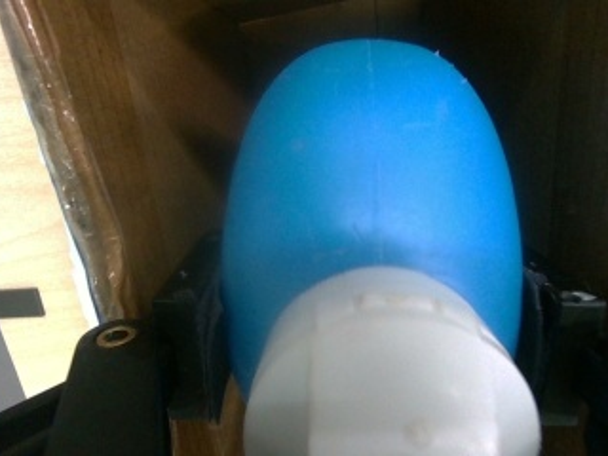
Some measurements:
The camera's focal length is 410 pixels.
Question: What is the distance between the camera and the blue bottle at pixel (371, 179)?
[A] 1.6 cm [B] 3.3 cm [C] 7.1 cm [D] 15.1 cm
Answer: C

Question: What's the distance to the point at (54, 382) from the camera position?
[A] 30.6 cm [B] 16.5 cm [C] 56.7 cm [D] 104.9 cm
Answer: A

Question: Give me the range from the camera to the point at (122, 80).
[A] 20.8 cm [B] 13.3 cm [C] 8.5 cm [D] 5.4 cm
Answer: C

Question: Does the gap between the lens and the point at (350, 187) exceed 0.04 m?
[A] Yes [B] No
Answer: A

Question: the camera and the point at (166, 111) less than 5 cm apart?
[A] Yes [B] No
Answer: B

